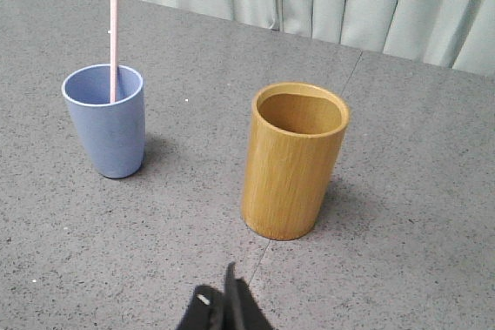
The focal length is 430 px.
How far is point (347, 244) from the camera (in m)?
0.43
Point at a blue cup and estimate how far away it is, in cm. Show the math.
Location: (110, 128)
Opposite edges: (101, 64), (106, 175)
Size in pixels = √((106 − 101)² + (175 − 64)²) = 111 px
Actual size ≈ 11.8 cm
Depth = focal length × actual size / size in pixels = 430 × 11.8 / 111 = 45.7 cm
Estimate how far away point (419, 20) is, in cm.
65.6
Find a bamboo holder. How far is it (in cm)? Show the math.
Location: (300, 119)
Opposite edges: (260, 234), (309, 84)
Size in pixels = √((309 − 260)² + (234 − 84)²) = 158 px
Actual size ≈ 14.8 cm
Depth = focal length × actual size / size in pixels = 430 × 14.8 / 158 = 40.3 cm
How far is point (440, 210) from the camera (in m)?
0.46
